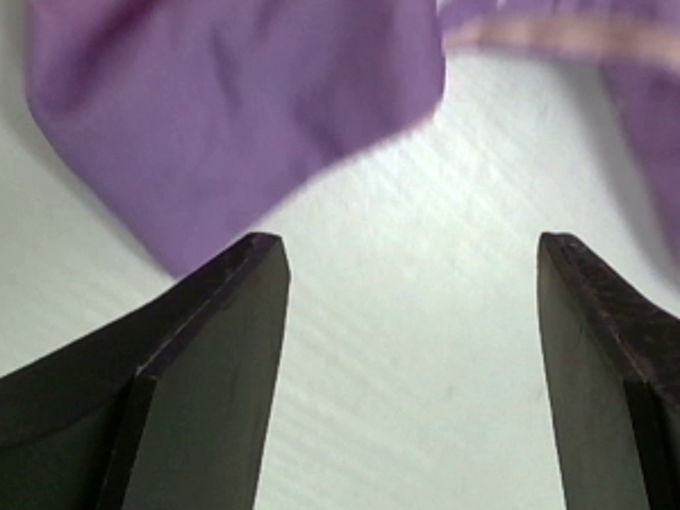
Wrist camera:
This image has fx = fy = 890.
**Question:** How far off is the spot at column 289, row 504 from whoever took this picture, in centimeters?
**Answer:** I'd say 27 cm.

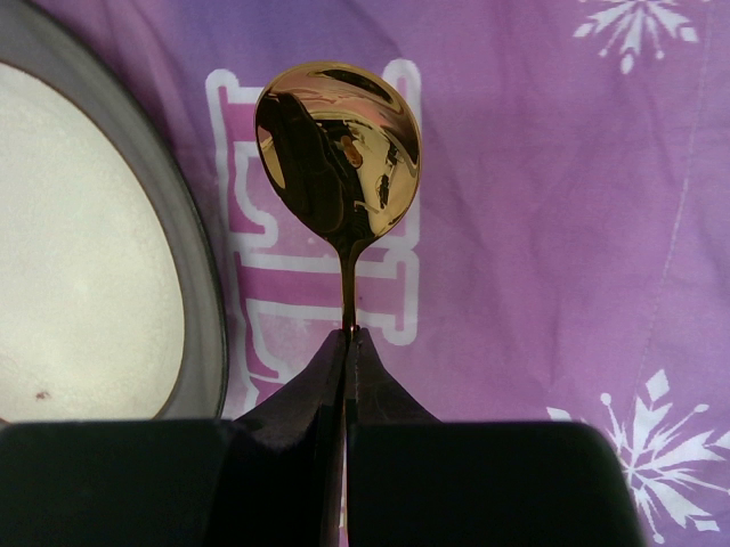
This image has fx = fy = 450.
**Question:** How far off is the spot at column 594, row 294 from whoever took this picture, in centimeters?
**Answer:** I'd say 14 cm.

